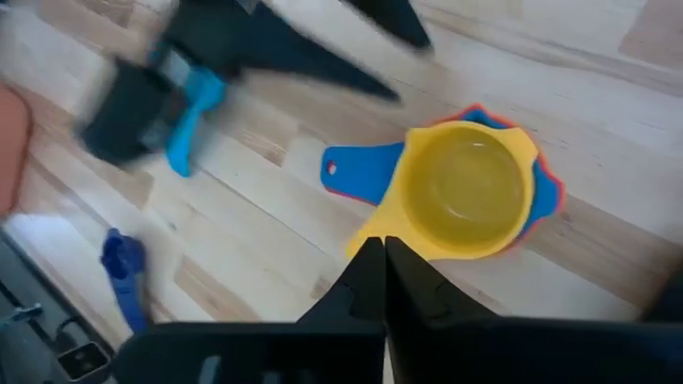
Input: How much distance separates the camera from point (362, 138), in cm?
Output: The depth is 28.2 cm.
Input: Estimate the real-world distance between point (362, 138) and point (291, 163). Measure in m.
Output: Looks like 0.071 m.
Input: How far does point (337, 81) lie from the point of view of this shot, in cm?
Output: Somewhere near 15.3 cm.
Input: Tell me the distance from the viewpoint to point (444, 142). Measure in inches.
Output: Its depth is about 8.3 in.
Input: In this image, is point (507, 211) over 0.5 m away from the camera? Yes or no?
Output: no
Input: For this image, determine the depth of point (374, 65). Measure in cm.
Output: It's roughly 27.5 cm from the lens.
